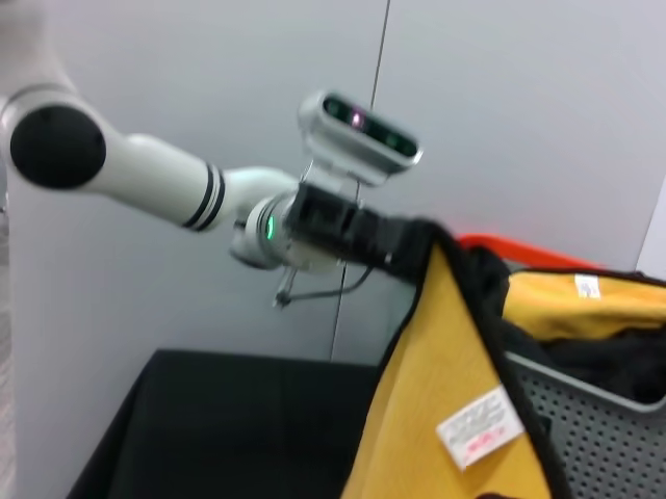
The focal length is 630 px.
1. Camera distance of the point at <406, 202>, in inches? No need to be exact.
30 inches
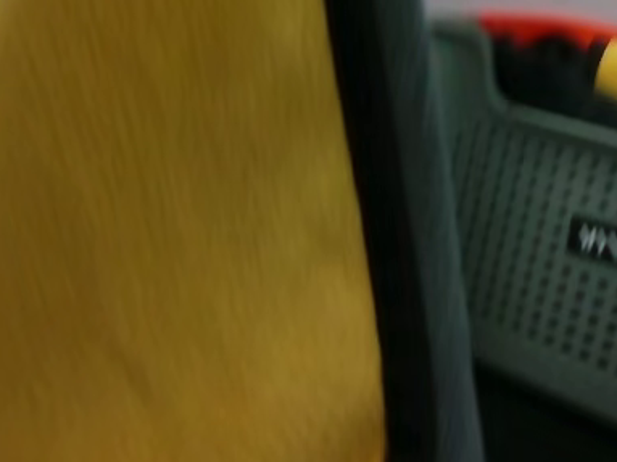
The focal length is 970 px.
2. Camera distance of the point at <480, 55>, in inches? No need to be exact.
20 inches
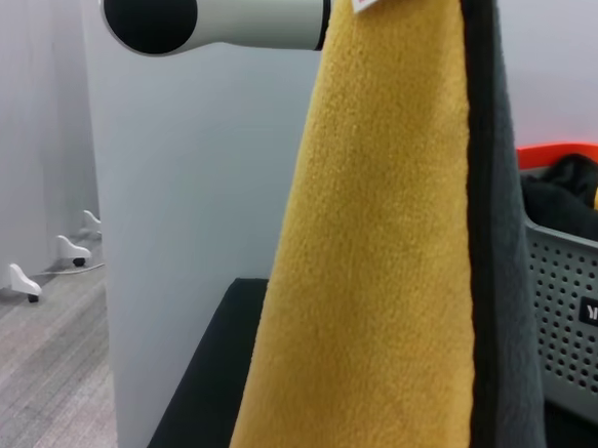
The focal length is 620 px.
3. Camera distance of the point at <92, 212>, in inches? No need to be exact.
113 inches
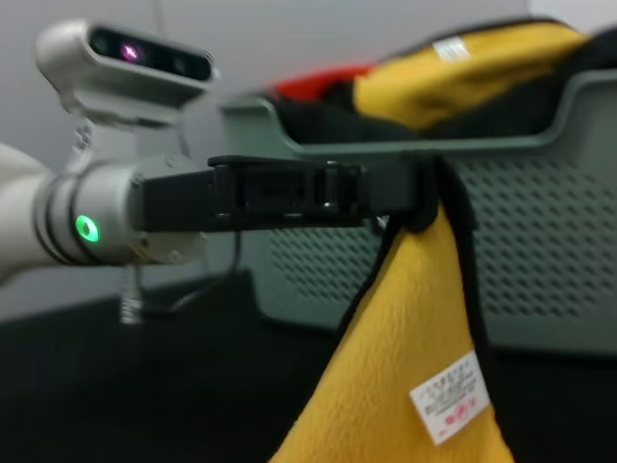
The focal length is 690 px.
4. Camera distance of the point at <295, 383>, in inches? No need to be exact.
19 inches
